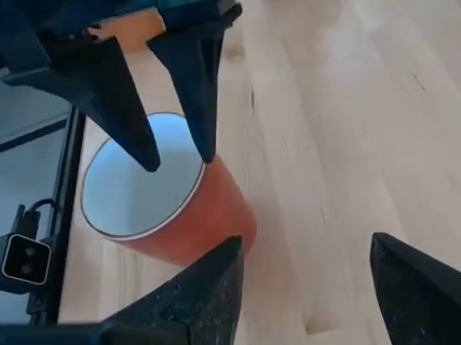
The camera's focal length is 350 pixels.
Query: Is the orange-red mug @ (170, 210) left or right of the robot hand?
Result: Left
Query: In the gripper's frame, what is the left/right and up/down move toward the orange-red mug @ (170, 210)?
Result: 0.073 m left, then 0.025 m down
